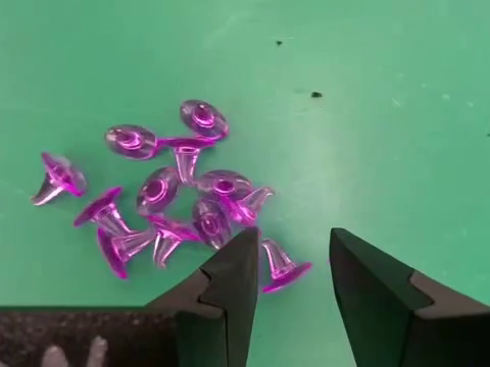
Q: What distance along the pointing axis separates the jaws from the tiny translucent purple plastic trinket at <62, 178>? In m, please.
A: roughly 0.036 meters
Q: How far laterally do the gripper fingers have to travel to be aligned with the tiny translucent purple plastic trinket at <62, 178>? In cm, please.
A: 9.6 centimeters to the left
